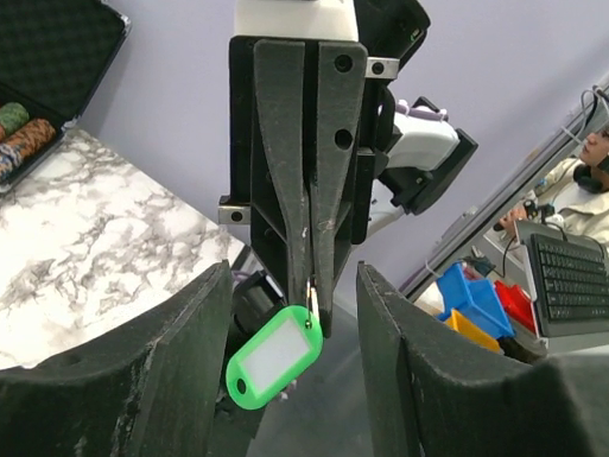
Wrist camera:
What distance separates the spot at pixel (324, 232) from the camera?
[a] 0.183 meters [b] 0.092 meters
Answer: a
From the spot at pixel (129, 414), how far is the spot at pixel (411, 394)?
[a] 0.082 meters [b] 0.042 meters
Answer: b
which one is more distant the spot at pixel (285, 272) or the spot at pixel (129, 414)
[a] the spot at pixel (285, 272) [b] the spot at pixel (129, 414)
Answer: a
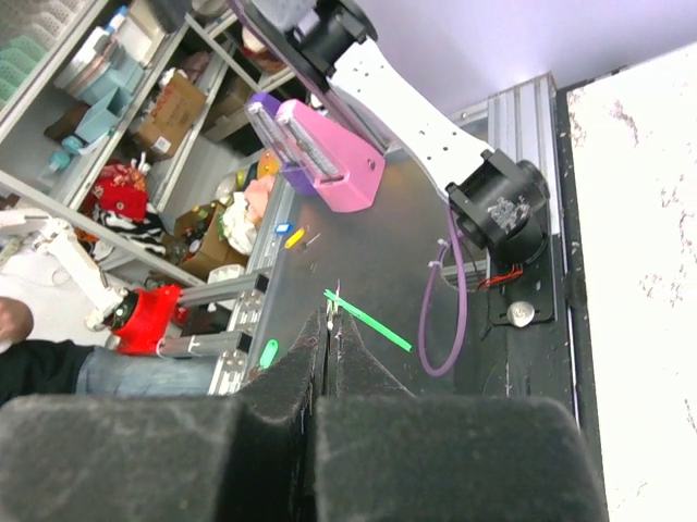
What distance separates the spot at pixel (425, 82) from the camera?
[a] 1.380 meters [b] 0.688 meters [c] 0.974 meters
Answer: b
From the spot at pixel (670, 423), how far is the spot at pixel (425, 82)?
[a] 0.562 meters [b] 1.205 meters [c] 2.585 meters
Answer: a
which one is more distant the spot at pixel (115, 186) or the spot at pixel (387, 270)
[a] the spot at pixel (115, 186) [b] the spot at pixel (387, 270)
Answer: a
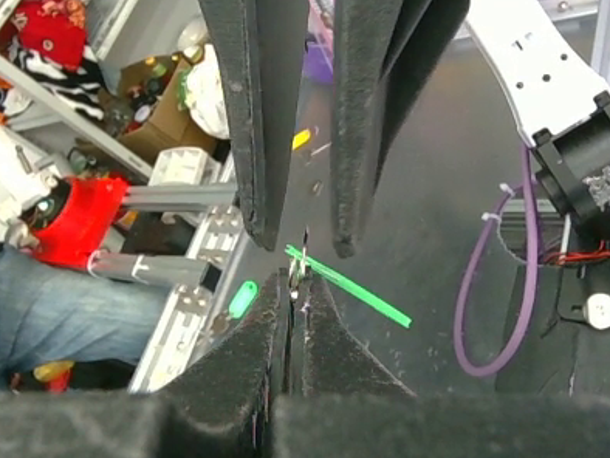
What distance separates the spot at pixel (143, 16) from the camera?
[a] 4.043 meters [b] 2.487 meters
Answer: b
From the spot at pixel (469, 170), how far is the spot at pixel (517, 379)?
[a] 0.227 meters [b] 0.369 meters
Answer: a
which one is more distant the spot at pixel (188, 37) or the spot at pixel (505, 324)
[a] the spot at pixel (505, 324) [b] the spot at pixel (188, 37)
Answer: b
